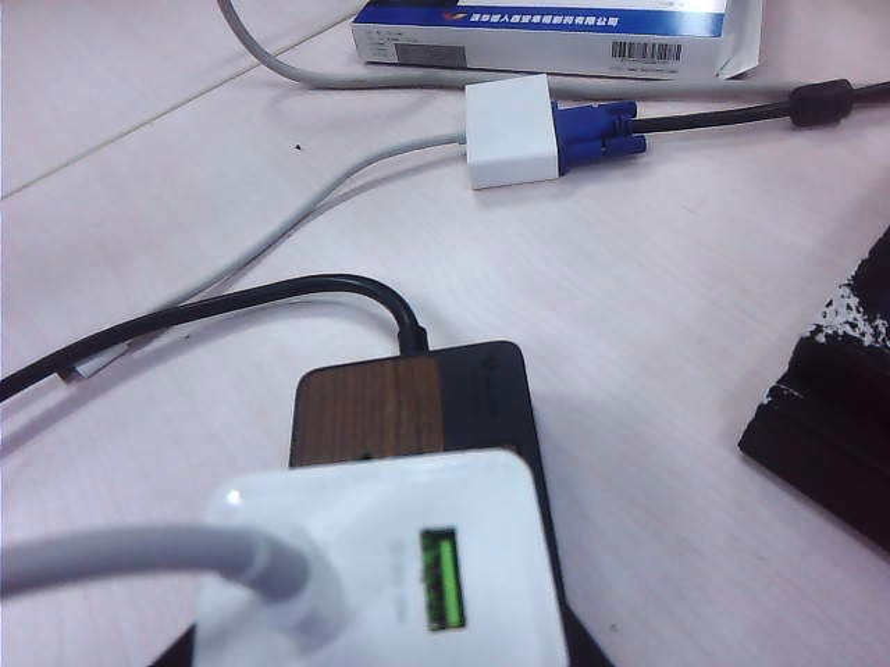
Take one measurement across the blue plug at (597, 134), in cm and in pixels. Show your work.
Real size ≈ 3.3 cm
Edge pixels: (557, 139), (631, 130)
Size in the image = √((631 − 557)² + (139 − 130)²) = 75 px
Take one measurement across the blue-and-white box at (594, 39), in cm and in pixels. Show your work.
Real size ≈ 20.3 cm
Edge pixels: (355, 39), (759, 39)
Size in the image = 759 − 355 = 404 px
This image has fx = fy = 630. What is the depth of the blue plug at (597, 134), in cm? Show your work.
Depth = focal length × real size ÷ size in the image = 630 × 3.3 ÷ 75 = 27.7 cm
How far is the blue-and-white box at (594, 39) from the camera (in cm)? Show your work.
Depth = focal length × real size ÷ size in the image = 630 × 20.3 ÷ 404 = 31.7 cm
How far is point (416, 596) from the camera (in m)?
0.08
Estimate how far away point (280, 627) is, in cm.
7.3
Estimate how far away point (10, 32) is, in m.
0.46
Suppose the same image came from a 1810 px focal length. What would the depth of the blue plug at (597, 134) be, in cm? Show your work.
Depth = focal length × real size ÷ size in the image = 1810 × 3.3 ÷ 75 = 79.6 cm
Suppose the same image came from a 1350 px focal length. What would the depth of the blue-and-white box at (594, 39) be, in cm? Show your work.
Depth = focal length × real size ÷ size in the image = 1350 × 20.3 ÷ 404 = 67.8 cm
